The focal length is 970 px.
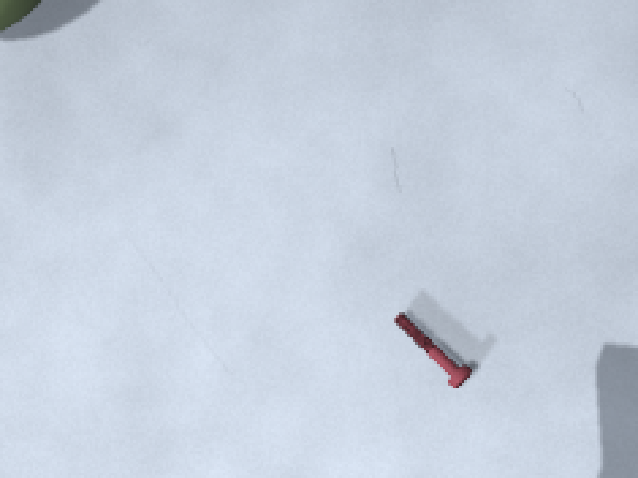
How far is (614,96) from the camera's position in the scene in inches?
8.69

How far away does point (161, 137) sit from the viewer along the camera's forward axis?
24.2 centimetres

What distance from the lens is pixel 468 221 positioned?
22.1 cm

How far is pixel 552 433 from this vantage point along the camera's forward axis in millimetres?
205

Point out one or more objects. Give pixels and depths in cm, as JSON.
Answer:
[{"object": "bolt", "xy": [433, 351], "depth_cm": 21.1}]

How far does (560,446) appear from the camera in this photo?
20.4cm
